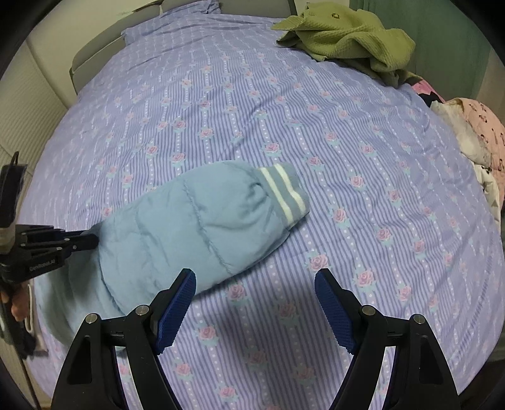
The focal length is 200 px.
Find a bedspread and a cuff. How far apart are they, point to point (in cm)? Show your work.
Bedspread: at (398, 221), depth ~ 21.0 cm
Cuff: at (279, 180), depth ~ 19.8 cm
Gap across the image ~ 17.5 cm
Depth gap = 21.0 - 19.8 = 1.2 cm
Total distance = sqrt(gap across the image**2 + depth gap**2) = sqrt(17.5**2 + 1.2**2) = 17.5 cm
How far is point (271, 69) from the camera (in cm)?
37.3
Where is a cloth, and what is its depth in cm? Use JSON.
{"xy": [220, 217], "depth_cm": 18.0}
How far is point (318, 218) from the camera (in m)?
0.226
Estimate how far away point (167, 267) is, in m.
0.178
